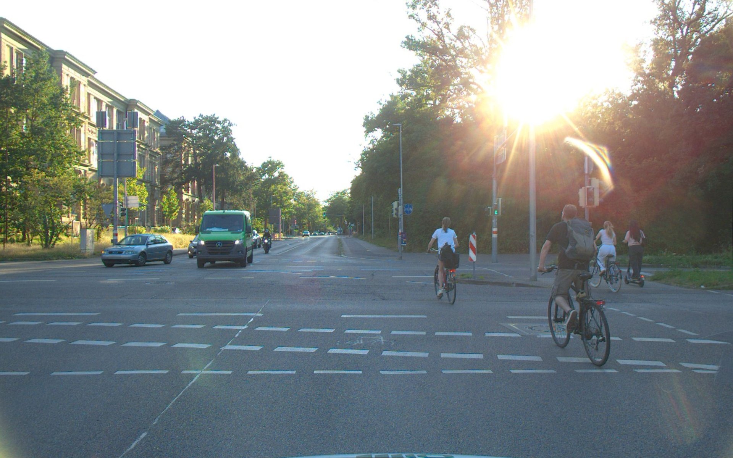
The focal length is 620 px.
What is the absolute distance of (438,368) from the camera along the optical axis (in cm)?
705

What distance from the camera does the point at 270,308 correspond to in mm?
12055

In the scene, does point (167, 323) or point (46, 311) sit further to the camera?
point (46, 311)

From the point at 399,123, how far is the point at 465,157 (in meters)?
11.9

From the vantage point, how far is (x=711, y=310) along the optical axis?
11.9 metres

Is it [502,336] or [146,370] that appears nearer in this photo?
[146,370]

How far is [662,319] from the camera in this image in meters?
10.9

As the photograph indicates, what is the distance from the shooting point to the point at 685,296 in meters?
14.5

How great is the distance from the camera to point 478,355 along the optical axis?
756cm

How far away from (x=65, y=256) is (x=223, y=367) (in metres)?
31.0

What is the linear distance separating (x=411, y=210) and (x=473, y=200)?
852cm

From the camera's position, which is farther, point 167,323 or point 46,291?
point 46,291

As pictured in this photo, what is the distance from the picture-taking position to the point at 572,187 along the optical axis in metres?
37.5

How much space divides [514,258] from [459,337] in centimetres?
2585

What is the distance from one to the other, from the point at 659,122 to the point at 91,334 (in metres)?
40.2

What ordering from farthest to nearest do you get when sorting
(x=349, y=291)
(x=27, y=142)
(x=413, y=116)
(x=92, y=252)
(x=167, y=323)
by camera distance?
(x=413, y=116) → (x=27, y=142) → (x=92, y=252) → (x=349, y=291) → (x=167, y=323)

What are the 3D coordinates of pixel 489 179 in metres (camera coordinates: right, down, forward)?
(6.94, -2.58, 36.63)

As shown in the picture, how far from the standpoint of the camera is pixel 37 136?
37150 mm

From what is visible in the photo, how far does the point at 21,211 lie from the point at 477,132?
2868cm

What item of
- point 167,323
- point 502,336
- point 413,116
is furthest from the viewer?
point 413,116

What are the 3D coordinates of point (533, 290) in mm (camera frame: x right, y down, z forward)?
(4126, 1589, 15805)

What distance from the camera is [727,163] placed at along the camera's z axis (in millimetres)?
32627

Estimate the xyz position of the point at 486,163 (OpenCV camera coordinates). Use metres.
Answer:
(6.85, -3.54, 37.08)
